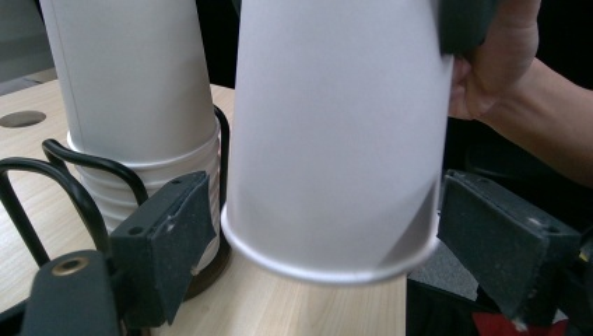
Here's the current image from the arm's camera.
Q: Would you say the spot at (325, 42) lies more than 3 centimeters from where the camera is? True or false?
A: True
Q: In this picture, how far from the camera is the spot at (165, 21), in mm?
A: About 146 millimeters
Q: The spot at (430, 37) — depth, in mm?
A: About 78 millimeters
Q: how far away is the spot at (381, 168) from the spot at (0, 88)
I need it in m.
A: About 2.438 meters
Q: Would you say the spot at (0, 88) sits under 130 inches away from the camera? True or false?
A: True
